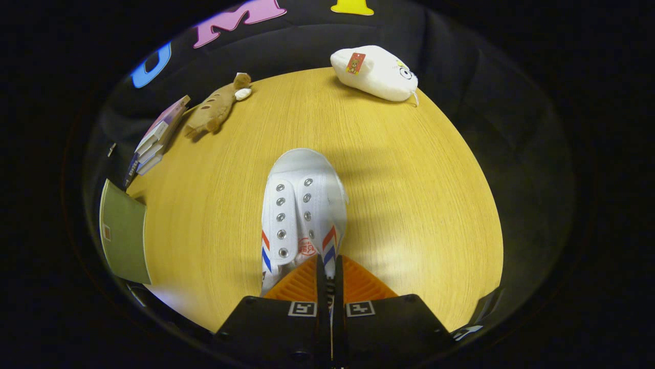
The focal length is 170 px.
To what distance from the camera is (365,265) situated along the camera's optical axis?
163 mm

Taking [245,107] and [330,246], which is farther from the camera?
[245,107]

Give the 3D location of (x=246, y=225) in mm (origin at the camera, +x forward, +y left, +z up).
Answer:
(197, 113, -52)

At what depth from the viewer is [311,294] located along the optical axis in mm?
82

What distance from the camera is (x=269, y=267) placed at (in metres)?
0.125

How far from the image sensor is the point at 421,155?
0.728 ft

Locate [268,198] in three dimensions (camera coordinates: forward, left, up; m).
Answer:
(0.166, 0.066, -0.008)

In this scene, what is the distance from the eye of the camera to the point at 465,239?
0.518 feet

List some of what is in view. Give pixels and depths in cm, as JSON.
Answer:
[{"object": "wooden table", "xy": [410, 205], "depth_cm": 18.9}, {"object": "brown plush animal", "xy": [214, 109], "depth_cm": 27.7}, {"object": "white plush toy", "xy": [375, 73], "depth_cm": 20.5}]

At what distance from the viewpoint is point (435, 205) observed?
18.5 centimetres

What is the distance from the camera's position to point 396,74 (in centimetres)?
19.9

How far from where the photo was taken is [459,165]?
20.8 cm

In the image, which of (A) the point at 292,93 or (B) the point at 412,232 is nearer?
(B) the point at 412,232

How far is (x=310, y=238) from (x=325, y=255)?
0.023 m

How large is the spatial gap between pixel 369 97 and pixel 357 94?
3.1 cm

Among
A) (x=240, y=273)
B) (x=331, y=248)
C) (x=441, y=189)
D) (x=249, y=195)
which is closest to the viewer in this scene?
(x=331, y=248)

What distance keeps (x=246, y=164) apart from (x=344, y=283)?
24.2 cm

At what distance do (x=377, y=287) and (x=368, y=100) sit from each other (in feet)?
1.180
